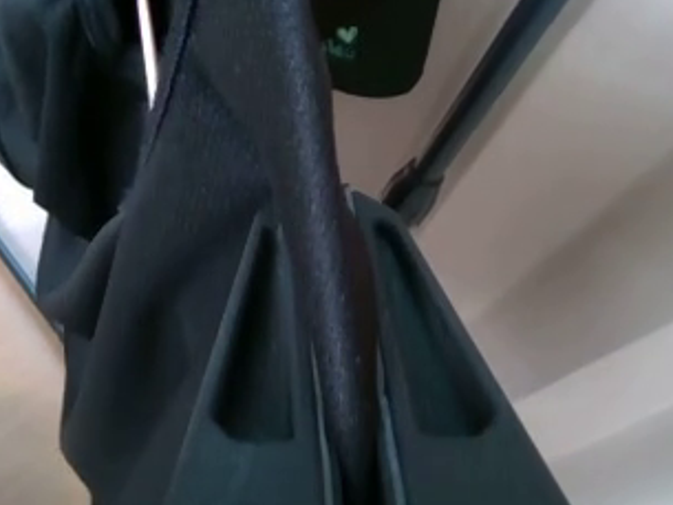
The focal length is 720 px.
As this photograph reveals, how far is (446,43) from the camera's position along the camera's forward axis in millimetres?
761

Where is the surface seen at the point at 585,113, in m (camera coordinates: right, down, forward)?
(0.226, -0.127, 0.673)

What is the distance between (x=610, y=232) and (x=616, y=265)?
36mm

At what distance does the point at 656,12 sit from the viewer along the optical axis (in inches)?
23.05

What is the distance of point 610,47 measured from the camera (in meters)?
0.623

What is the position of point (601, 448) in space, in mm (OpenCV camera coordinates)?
(312, 233, 879)

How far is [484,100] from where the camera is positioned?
455 mm

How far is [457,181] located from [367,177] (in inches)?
6.46

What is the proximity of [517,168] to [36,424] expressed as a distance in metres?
0.834

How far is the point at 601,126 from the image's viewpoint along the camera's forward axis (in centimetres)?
67.4

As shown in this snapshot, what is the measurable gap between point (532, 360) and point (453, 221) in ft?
0.640

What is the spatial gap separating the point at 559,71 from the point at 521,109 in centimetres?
5.6

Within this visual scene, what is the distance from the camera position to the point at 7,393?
111.1 cm

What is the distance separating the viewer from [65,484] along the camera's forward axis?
107.4cm

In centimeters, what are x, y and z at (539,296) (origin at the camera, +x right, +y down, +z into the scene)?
(22.7, 5.0, 83.4)

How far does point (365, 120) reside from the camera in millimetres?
903

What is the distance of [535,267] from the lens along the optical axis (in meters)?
0.823
